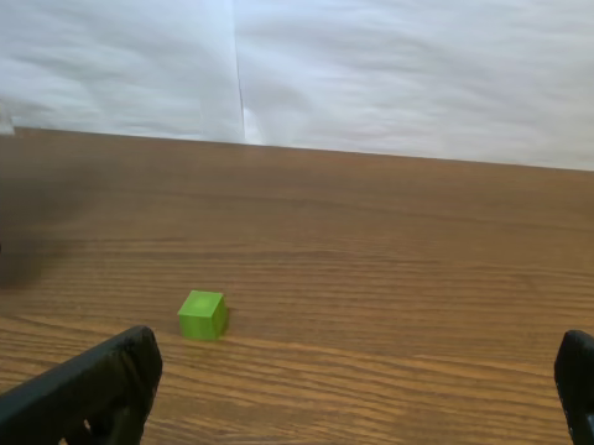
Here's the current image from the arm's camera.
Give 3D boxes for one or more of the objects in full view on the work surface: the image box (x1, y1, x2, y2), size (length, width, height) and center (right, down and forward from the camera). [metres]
1. green cube: [178, 290, 228, 340], [0.030, 0.023, 0.030], [-0.071, 0.074, 0.329] m

